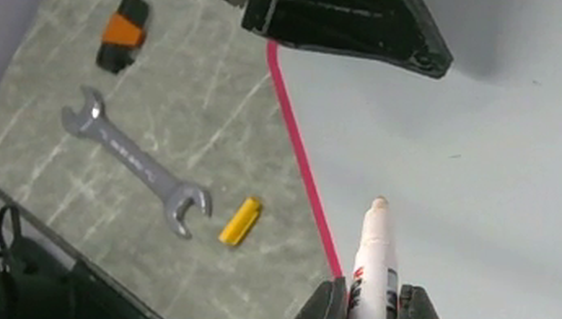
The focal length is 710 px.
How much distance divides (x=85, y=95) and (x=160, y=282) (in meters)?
0.219

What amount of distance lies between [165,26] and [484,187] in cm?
42.8

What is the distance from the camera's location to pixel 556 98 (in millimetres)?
310

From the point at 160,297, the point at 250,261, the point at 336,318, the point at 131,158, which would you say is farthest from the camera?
the point at 131,158

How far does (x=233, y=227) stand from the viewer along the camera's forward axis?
0.567 m

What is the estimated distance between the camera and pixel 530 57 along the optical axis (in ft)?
1.014

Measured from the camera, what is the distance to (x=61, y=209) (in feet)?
2.325

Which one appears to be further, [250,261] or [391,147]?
[250,261]

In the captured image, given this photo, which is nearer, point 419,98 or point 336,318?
point 336,318

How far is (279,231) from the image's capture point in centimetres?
55.0

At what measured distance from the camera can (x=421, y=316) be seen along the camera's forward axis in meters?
0.117

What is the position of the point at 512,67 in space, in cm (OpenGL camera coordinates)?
(10.6, 4.2, -31.4)

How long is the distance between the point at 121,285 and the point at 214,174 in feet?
0.426

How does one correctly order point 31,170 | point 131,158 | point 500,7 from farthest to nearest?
point 31,170 → point 131,158 → point 500,7

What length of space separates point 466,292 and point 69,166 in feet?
1.523

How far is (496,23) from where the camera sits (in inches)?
12.26

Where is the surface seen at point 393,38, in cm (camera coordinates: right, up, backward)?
(4.6, 5.0, -29.0)

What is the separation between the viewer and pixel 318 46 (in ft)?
0.964

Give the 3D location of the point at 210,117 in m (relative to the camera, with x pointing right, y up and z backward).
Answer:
(-0.057, 0.034, -0.626)

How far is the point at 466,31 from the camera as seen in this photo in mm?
318

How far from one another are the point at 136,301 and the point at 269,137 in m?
0.182

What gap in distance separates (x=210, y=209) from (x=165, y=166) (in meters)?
0.071

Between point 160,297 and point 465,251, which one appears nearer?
point 465,251
